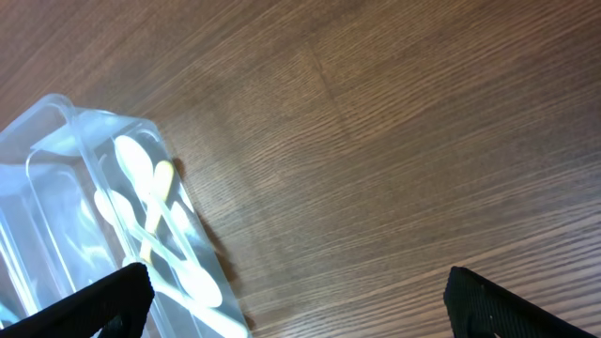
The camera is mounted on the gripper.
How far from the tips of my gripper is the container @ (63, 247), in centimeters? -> 42.5
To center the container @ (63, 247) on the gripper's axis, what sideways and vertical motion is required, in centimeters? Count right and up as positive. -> -30.2, -18.2
